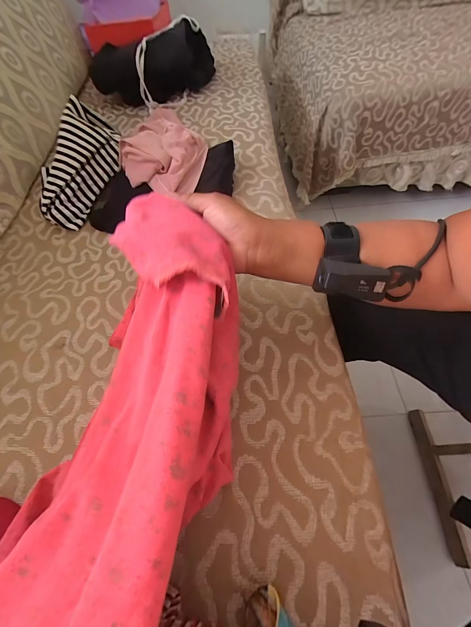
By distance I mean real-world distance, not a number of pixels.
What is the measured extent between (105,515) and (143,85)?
881 millimetres

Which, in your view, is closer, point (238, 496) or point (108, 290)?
point (238, 496)

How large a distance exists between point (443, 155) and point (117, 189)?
1015 mm

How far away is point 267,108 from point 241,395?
742mm

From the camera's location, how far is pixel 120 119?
2.405ft

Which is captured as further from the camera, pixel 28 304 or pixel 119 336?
pixel 28 304

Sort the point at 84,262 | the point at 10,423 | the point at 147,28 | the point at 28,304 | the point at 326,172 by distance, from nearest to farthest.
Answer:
the point at 10,423 → the point at 28,304 → the point at 84,262 → the point at 147,28 → the point at 326,172

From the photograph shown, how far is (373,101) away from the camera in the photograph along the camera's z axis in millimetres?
790

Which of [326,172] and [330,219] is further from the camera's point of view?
[330,219]

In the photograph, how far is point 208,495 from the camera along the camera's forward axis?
271 millimetres

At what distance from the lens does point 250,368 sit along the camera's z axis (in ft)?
1.205

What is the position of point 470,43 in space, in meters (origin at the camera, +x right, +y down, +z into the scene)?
(0.665, -0.767, 0.813)

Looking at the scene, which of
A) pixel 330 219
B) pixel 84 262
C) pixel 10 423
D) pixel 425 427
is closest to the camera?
pixel 10 423

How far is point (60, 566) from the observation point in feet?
0.534

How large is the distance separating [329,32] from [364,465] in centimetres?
125.0

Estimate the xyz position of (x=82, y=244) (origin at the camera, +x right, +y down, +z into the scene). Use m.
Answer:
(-0.287, -0.129, 0.537)

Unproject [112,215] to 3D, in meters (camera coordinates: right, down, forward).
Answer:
(-0.252, -0.202, 0.590)

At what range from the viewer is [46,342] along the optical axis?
16.23 inches

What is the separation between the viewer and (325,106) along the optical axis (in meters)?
0.831

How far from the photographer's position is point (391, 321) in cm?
41.2

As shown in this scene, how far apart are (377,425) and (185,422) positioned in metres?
0.688

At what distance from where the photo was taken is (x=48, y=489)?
0.936 feet

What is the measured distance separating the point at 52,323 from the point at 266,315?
0.320 metres
